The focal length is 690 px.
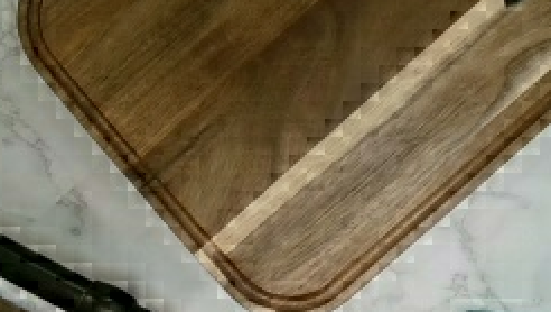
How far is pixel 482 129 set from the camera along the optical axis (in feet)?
1.511

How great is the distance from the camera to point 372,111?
0.463 metres

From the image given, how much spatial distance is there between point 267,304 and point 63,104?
196 millimetres

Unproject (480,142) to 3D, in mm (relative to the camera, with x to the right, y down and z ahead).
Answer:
(136, -9, 461)

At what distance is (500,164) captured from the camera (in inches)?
18.27

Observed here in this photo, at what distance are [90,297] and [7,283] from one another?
114 mm

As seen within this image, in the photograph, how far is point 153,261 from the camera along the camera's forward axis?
48.0 cm

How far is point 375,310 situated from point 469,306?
62 millimetres

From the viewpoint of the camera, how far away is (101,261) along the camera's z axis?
48.2 centimetres

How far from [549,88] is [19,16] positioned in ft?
1.207

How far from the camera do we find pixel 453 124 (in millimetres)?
461

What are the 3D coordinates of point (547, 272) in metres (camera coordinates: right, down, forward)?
(0.181, 0.077, 0.468)

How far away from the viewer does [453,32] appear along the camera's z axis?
463mm

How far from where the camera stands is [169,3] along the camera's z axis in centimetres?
47.3

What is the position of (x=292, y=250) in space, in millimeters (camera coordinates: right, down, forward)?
(11, 62, 462)

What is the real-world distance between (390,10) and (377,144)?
0.302 ft

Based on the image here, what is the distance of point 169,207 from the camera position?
467mm

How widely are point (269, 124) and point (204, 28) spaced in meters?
0.081
